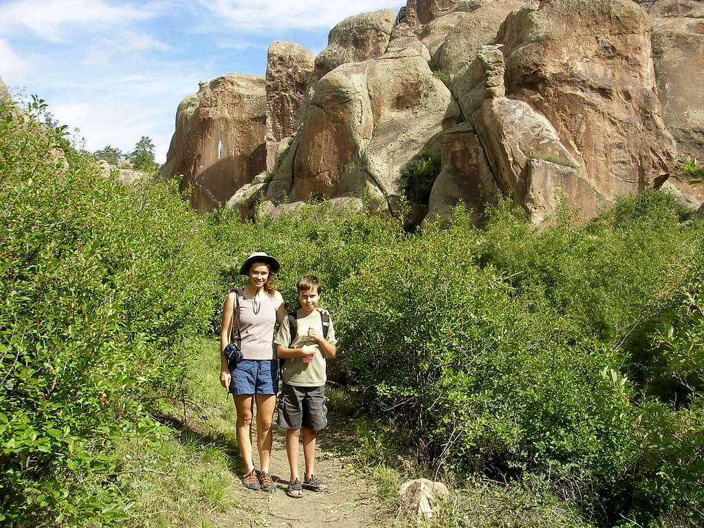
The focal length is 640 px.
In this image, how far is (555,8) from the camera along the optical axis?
19.5 metres

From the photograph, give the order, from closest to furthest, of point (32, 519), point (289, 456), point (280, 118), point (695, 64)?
1. point (32, 519)
2. point (289, 456)
3. point (695, 64)
4. point (280, 118)

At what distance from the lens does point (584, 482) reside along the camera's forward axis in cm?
547

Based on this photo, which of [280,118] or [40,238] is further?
[280,118]

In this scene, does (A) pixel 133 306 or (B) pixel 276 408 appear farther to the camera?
(B) pixel 276 408

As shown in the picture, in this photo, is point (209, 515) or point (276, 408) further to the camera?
point (276, 408)

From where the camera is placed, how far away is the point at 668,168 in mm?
18672

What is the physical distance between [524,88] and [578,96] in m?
1.57

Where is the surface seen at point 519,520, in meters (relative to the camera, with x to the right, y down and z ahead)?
(1.30, 1.98, 4.96)

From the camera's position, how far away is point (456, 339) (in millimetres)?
6469

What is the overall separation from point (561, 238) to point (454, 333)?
22.9 ft

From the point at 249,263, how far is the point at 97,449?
222 cm

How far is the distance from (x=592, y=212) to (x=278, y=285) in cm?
1050

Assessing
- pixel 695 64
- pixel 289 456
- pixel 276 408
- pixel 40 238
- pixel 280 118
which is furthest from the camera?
pixel 280 118

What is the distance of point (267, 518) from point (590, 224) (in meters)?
13.3

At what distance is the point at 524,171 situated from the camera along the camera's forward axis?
698 inches

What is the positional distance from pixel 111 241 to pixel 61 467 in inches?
88.2

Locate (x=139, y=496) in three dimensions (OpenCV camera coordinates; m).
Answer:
(-1.56, 1.71, 4.71)

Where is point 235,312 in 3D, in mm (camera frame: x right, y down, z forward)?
(-1001, 416, 5500)

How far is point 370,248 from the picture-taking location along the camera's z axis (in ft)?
33.9

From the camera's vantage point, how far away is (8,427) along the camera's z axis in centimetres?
303

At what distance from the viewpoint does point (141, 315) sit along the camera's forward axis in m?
5.22

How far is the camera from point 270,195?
24.6 meters
